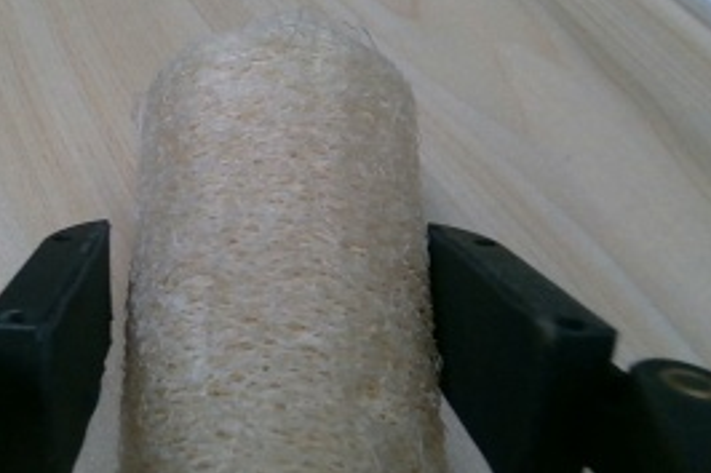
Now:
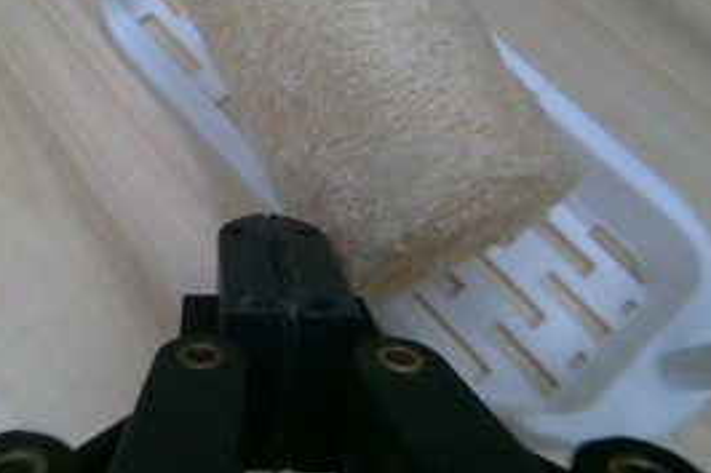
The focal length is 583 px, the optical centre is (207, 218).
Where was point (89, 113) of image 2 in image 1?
out of view
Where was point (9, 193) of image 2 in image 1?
[528, 47]
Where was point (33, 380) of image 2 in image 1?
[586, 197]
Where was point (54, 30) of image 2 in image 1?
out of view
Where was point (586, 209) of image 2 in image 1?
out of view
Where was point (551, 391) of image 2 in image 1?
out of view
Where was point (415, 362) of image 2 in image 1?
on the gripper
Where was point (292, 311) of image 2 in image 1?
on the gripper
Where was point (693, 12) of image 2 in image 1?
out of view
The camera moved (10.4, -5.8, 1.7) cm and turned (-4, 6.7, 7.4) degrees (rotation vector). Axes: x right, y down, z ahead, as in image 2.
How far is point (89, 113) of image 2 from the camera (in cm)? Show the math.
In image 1: out of view, so can't triangulate
Depth by eye ≈ 14.3 cm
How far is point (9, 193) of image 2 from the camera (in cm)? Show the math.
In image 1: (528, 47)
Lens distortion: small
Without the rotation = (528, 47) rotated by (4, -6.7, -7.4) degrees = (425, -23)
Disparity in x = 425 - 9 = 416 px
Pixels from centre = 425 - 207 = 218 px
Depth = (focal length * move right - pixels from centre * move ahead) / disparity = (583 * 10.4 - 218 * 1.7) / 416 = (6063.2 - 370.6) / 416 = 5692.6 / 416 = 13.7 cm
